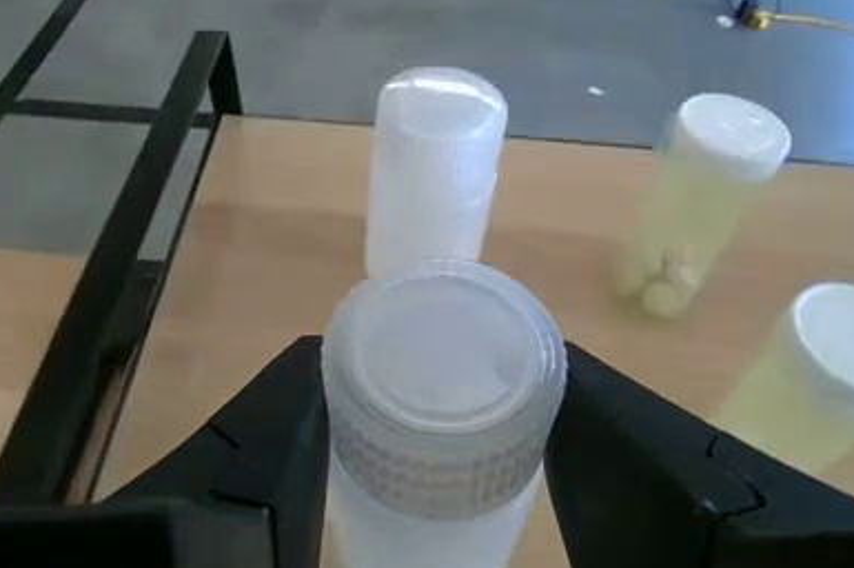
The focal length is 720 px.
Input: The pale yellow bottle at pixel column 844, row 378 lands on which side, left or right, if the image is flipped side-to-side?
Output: left
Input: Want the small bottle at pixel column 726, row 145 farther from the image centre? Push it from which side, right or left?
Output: left
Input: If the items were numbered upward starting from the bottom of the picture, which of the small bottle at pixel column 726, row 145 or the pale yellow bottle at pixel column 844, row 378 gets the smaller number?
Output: the pale yellow bottle
